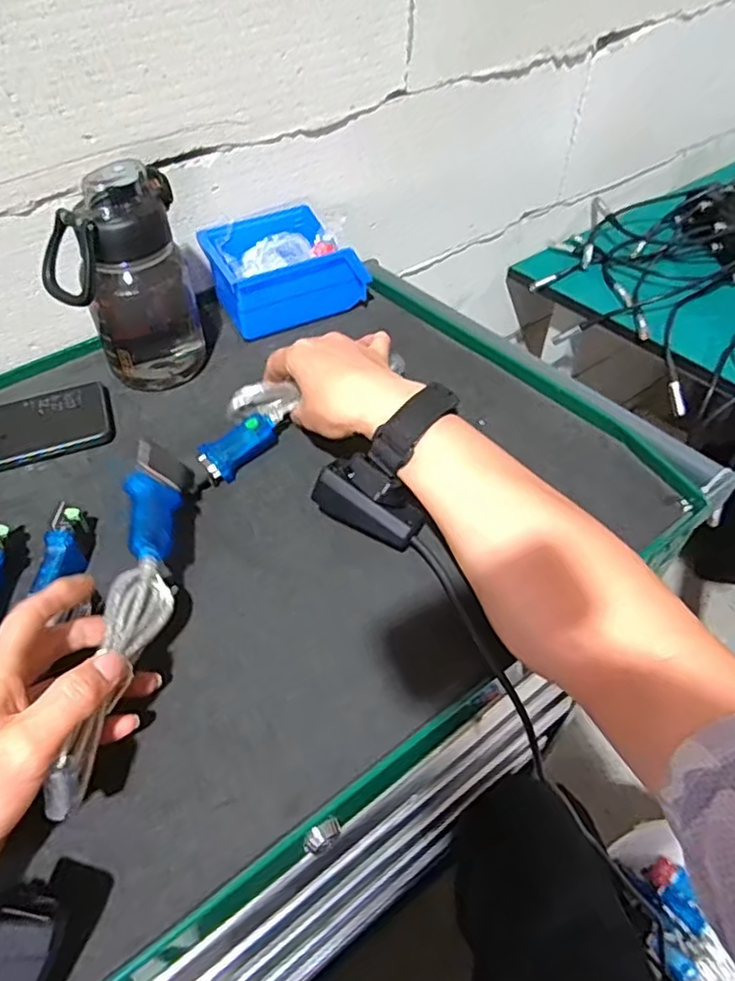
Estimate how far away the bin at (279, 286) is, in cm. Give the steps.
Opposite edges: (217, 298), (357, 254)
Physical size: about 14.3 cm
Apparent size = sqrt((357 - 217)^2 + (298 - 254)^2) = 147 px
Focal length: about 620 px
Distance = focal length * physical size / apparent size = 620 * 14.3 / 147 = 60.3 cm
